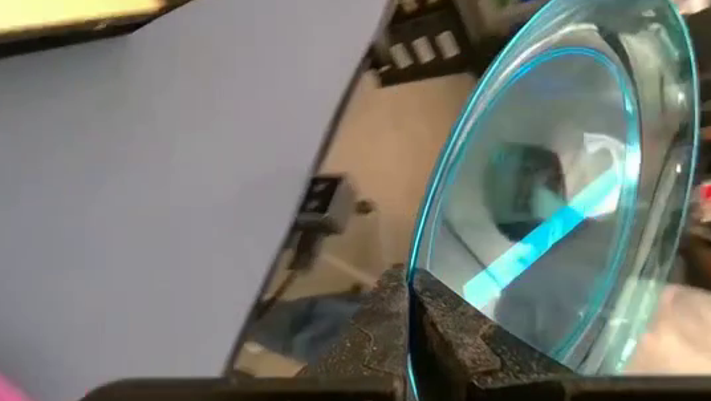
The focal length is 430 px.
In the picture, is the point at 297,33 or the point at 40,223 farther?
the point at 297,33

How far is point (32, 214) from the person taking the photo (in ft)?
0.729

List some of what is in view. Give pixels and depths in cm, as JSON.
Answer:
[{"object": "plate", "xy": [560, 183], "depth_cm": 15.3}]

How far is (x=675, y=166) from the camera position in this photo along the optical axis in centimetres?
17.6

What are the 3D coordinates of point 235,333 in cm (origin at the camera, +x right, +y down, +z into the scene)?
(-8.9, 9.9, 31.7)

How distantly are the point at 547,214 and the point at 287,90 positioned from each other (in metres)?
0.271

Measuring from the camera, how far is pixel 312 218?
341mm

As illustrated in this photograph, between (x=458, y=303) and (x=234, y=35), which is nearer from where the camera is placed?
(x=458, y=303)

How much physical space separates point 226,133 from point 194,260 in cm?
9.5

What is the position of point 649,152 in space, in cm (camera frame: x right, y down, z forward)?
(11.9, -2.0, 17.1)

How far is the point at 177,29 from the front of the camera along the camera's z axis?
29.0 cm

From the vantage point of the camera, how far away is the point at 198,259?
0.297m

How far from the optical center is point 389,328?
7.0cm

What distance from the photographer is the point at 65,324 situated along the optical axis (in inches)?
9.12

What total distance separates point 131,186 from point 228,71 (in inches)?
4.48

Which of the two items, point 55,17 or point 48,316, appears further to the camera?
point 48,316

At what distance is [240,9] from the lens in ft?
1.093

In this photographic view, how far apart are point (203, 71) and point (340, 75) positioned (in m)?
0.156
